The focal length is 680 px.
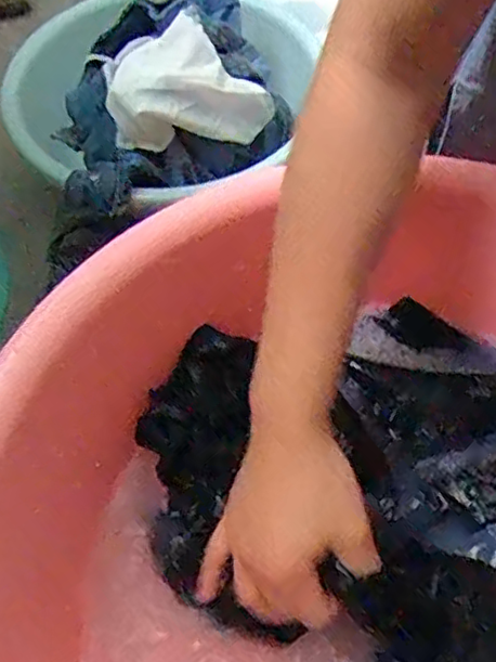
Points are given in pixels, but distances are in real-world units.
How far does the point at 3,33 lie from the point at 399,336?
23.87 inches

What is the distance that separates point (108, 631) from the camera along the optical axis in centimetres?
42.2

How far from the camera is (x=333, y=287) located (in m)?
0.34

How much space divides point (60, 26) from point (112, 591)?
48.3 centimetres

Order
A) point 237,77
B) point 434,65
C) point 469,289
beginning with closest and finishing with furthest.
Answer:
point 434,65 → point 469,289 → point 237,77

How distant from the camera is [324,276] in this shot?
337 mm

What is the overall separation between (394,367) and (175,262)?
0.18 m

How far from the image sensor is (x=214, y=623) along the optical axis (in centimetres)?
43.0

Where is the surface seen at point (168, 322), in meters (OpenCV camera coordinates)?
(-0.052, -0.006, 0.441)

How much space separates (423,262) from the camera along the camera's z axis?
1.532 feet

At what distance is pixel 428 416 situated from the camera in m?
0.47

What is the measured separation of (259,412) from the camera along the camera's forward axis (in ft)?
1.22

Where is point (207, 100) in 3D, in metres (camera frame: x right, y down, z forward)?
(-0.031, -0.174, 0.507)

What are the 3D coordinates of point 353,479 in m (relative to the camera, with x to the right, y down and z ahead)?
(0.055, 0.078, 0.357)

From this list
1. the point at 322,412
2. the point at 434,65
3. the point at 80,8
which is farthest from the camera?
the point at 80,8

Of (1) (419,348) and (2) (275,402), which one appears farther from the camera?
(1) (419,348)

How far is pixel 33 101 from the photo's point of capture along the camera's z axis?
0.57m

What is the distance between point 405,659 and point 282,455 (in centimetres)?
15.1

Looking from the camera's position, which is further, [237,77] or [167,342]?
[237,77]

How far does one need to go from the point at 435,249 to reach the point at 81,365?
0.25 meters

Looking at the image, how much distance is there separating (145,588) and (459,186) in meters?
0.32

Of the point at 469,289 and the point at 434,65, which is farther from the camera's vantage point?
the point at 469,289

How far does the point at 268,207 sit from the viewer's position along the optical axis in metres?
0.43
